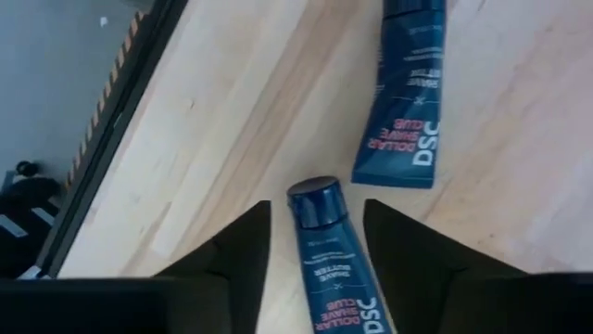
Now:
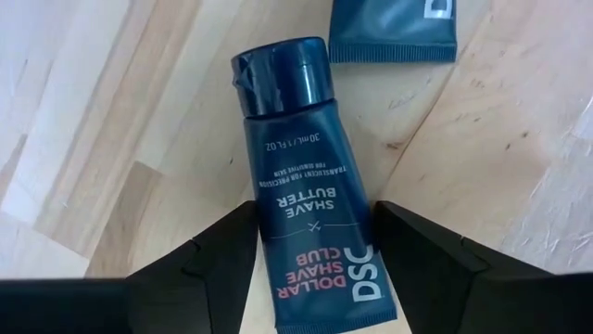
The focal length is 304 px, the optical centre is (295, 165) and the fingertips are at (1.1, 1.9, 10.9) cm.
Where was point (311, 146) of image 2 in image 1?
[333, 243]
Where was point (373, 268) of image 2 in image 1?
[377, 312]
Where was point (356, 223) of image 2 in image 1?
[365, 284]
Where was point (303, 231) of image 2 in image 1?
[331, 289]
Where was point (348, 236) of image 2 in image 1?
[360, 292]
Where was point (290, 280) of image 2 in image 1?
[323, 318]
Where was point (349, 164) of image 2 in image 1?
[359, 251]
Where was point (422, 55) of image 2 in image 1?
[410, 183]
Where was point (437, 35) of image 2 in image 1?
[421, 173]
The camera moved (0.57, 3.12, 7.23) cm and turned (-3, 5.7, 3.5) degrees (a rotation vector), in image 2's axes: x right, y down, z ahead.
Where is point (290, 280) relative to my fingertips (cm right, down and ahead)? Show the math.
In image 1: (323, 318)
Lens distortion: small, but the shift is too small to rely on once the turn is undone
Depth ≈ 9.0 cm
Right of the camera = (x - centre x) · depth / focal length = (290 - 295) · 9.0 / 304 = -0.1 cm
Down from the camera = (y - centre y) · depth / focal length = (280 - 165) · 9.0 / 304 = 3.4 cm
From the fingertips = (right, down, depth) - fingertips = (-0.1, 3.4, 9.0) - (1.1, 1.9, 10.9) = (-1.2, 1.5, -1.9) cm
Between the fingers? yes
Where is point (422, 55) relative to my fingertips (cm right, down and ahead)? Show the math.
In image 1: (410, 183)
Lens distortion: small
With the camera's turn undone = (410, 183) rotated by (3, -5.7, -3.5) degrees = (377, 161)
Disparity in y = 161 - 55 = 106 px
Pixels from centre = 161 - 165 = -4 px
Depth = (focal length · move down - pixels from centre · move ahead) / disparity = (304 · 3.12 - (-4) · 7.23) / 106 = (948.48 - (-28.92)) / 106 = 977.4 / 106 = 9.2 cm
Right of the camera = (x - centre x) · depth / focal length = (422 - 295) · 9.2 / 304 = 3.8 cm
Down from the camera = (y - centre y) · depth / focal length = (55 - 165) · 9.2 / 304 = -3.3 cm
From the fingertips = (right, down, depth) - fingertips = (3.8, -3.3, 9.2) - (1.1, 1.9, 10.9) = (2.7, -5.2, -1.7) cm
Between the fingers? no
